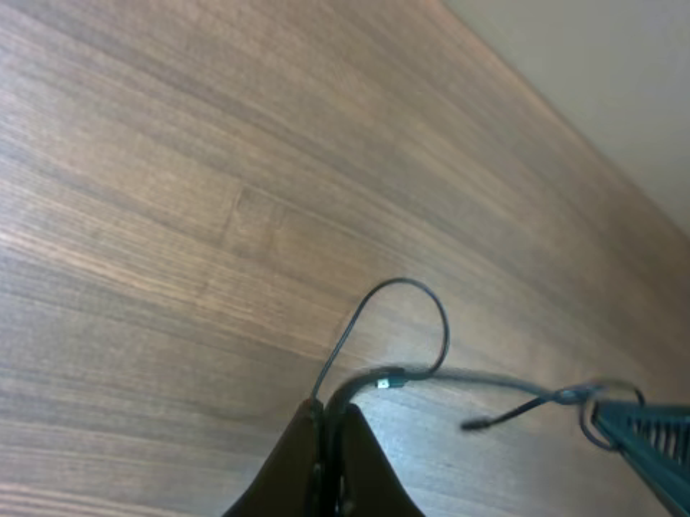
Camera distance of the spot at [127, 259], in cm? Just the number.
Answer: 29.2
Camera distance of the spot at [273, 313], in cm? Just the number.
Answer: 34.7
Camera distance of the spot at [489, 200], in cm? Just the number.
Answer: 50.0
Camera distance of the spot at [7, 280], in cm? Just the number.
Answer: 25.5
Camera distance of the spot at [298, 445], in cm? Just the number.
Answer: 7.1
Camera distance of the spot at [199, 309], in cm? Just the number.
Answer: 31.5
